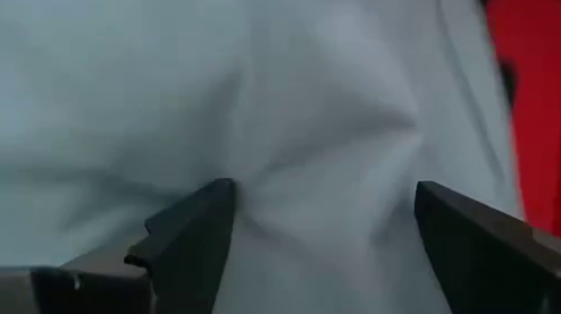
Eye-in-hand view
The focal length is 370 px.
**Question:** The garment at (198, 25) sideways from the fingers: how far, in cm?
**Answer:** 4 left

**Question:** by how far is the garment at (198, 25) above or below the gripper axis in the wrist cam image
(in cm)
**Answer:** 5 up

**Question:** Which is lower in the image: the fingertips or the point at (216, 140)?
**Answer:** the fingertips

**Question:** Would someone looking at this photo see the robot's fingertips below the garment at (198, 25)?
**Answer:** yes

